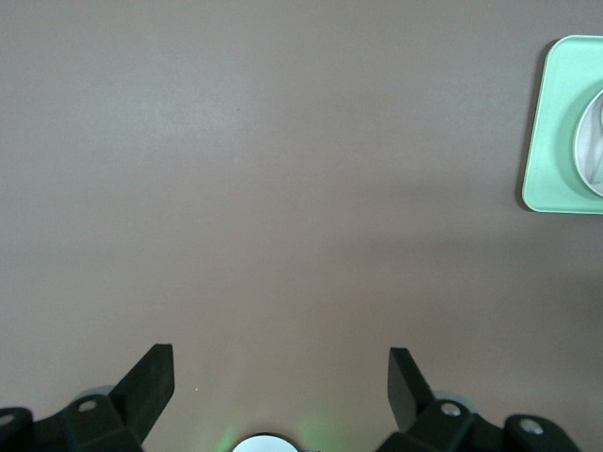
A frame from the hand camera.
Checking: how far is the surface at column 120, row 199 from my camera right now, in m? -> Roughly 0.601 m
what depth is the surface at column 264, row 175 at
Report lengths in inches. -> Roughly 23.3 in
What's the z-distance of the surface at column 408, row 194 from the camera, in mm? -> Roughly 599 mm
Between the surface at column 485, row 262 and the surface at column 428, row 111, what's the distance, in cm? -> Roughly 27.4 cm
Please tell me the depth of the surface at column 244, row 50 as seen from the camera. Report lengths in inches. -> Roughly 21.6 in
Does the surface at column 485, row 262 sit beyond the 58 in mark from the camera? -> No
